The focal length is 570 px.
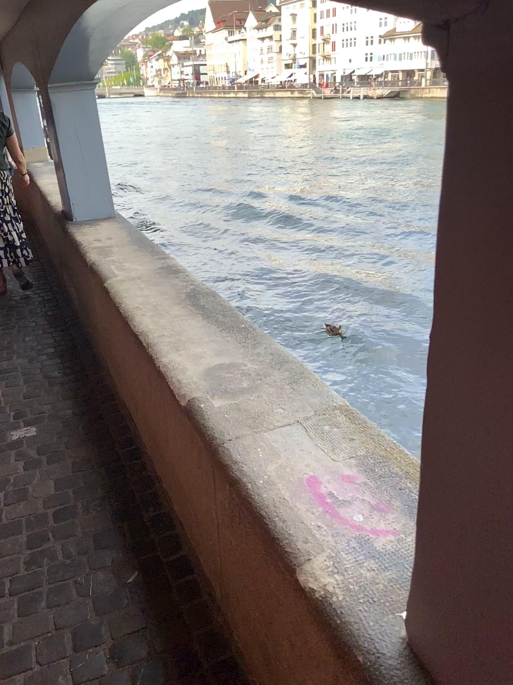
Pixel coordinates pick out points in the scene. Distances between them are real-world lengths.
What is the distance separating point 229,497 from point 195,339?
2.44 feet

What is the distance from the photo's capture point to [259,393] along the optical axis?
1631 mm

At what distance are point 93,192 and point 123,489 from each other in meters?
2.36

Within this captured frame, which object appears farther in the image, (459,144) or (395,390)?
(395,390)

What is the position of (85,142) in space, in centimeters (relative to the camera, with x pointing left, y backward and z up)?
(112, -373, 127)

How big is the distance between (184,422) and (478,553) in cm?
114

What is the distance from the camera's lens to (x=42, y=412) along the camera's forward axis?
109 inches

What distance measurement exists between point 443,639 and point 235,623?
880 millimetres

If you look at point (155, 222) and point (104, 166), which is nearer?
point (155, 222)

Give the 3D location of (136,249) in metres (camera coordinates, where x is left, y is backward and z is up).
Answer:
(0.65, -3.11, 0.47)

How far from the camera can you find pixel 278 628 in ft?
3.95

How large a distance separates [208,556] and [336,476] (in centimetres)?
62

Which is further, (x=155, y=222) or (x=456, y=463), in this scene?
(x=155, y=222)

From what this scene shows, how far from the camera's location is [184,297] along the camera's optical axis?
2.40 m

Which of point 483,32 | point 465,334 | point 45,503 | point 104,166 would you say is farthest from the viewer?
point 104,166

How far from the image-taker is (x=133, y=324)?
2193mm

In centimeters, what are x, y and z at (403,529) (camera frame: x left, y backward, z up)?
(-29, -112, -38)

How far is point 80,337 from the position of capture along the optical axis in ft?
11.9

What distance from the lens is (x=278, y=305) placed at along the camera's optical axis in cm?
225

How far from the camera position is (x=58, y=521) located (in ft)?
6.71

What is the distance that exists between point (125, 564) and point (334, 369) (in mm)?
929

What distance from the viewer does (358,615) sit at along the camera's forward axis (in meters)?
0.95

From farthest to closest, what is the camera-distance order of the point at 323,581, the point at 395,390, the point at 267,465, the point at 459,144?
the point at 395,390 → the point at 267,465 → the point at 323,581 → the point at 459,144
